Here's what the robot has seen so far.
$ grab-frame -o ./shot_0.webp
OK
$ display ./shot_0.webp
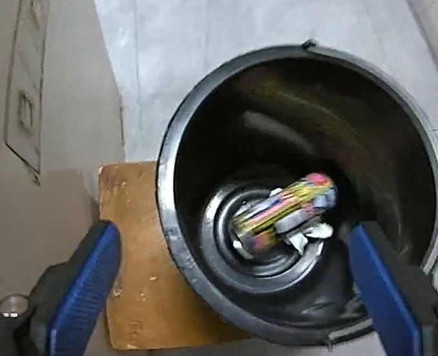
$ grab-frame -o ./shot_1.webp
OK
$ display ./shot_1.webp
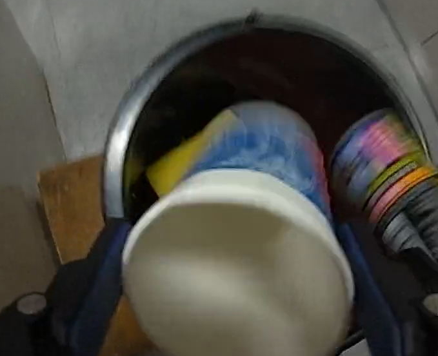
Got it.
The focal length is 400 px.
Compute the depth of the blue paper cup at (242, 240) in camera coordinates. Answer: 3.8 inches
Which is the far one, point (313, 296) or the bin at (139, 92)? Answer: the bin at (139, 92)
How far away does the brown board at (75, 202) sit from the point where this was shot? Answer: 17.5 inches
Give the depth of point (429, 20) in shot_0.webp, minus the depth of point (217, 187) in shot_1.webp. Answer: 40.2 inches
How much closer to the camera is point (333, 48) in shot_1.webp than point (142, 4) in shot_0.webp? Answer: 33.4 inches
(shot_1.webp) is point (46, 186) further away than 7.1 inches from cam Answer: yes
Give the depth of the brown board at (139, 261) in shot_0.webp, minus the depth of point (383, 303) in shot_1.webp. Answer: 16.9 inches
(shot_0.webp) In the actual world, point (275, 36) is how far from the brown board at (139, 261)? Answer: 33.9 inches
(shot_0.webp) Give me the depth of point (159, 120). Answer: 40.1 inches
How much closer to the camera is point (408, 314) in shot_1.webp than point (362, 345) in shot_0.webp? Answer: 32.1 inches
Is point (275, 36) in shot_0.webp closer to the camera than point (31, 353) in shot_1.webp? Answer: no
